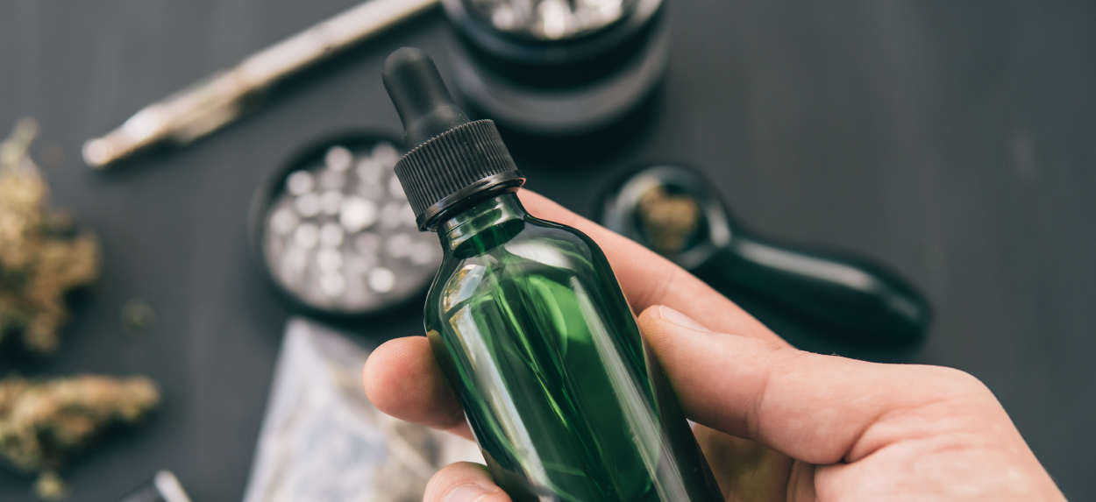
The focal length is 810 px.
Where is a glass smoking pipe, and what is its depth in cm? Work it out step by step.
Position in the image: (759, 261)
Edge pixels: (612, 192), (924, 330)
Size in the image = sqrt((924 - 612)**2 + (330 - 192)**2) = 341 px
Physical size ~ 11.1 cm
Distance = focal length * physical size / size in the image = 810 * 11.1 / 341 = 26.4 cm
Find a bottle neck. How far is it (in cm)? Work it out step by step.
Position in the image: (481, 222)
Edge pixels: (442, 241), (521, 203)
Size in the image = sqrt((521 - 442)**2 + (241 - 203)**2) = 88 px
Physical size ~ 1.8 cm
Distance = focal length * physical size / size in the image = 810 * 1.8 / 88 = 16.6 cm
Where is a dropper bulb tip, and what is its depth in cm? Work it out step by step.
Position in the image: (420, 96)
Edge pixels: (397, 49), (438, 134)
Size in the image = sqrt((438 - 397)**2 + (134 - 49)**2) = 94 px
Physical size ~ 1.8 cm
Distance = focal length * physical size / size in the image = 810 * 1.8 / 94 = 15.5 cm
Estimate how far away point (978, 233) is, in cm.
28.0
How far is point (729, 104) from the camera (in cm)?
29.6
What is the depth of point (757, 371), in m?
0.172
